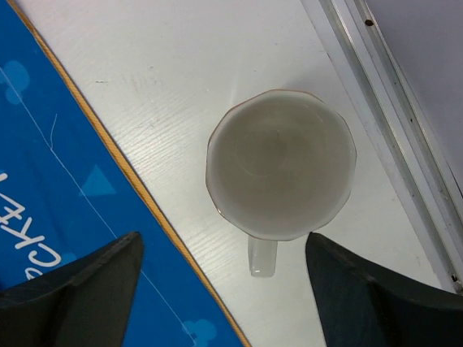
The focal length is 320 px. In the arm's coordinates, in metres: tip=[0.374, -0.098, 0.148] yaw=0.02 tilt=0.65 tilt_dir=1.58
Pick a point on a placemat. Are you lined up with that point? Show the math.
Placemat: at (52, 188)
Spot straight below the gripper: (222, 220)
Gap right in the picture ~ -0.156 m
Gap up in the picture ~ -0.003 m
Picture right, in the arm's axes = (cos(yaw), sin(yaw)) = (cos(0.02), sin(0.02)) = (1.000, 0.020)
Picture up, in the arm's axes = (-sin(yaw), cos(yaw)) = (-0.020, 1.000)
Move = gap right * picture right + gap up * picture up = -0.156 * (1.000, 0.020) + (-0.003) * (-0.020, 1.000) = (-0.156, -0.006) m
Target = tip + move = (0.374, -0.098) + (-0.156, -0.006) = (0.218, -0.104) m
Length of the move = sqrt((-0.156)**2 + (-0.006)**2) = 0.156 m
Lined up (within 0.02 m)? 0.156 >= 0.02, so no
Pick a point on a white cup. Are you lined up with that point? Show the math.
White cup: at (282, 153)
Spot straight below the gripper: (222, 220)
Gap right in the picture ~ 0.049 m
Gap up in the picture ~ 0.028 m
Picture right, in the arm's axes = (cos(yaw), sin(yaw)) = (cos(0.02), sin(0.02)) = (1.000, 0.020)
Picture up, in the arm's axes = (-sin(yaw), cos(yaw)) = (-0.020, 1.000)
Move = gap right * picture right + gap up * picture up = 0.049 * (1.000, 0.020) + 0.028 * (-0.020, 1.000) = (0.048, 0.029) m
Target = tip + move = (0.374, -0.098) + (0.048, 0.029) = (0.422, -0.069) m
Length of the move = sqrt(0.048**2 + 0.029**2) = 0.056 m
Lined up (within 0.02 m)? 0.056 >= 0.02, so no
